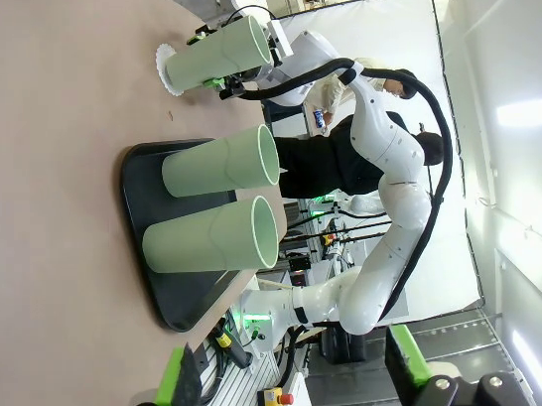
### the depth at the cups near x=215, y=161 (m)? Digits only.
0.460

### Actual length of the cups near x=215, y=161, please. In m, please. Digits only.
0.170

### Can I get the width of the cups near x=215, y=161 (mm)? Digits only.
70

